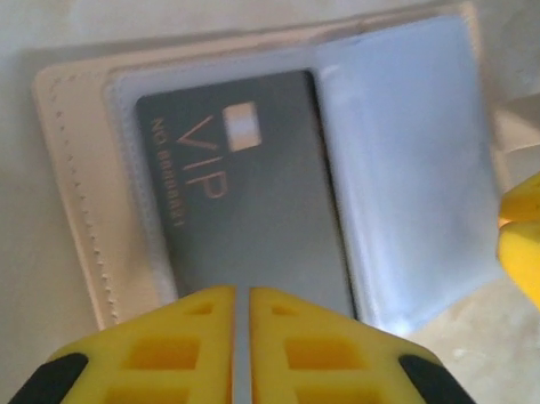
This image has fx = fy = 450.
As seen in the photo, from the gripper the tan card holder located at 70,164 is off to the left.
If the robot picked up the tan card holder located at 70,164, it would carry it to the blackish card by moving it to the right in the frame.
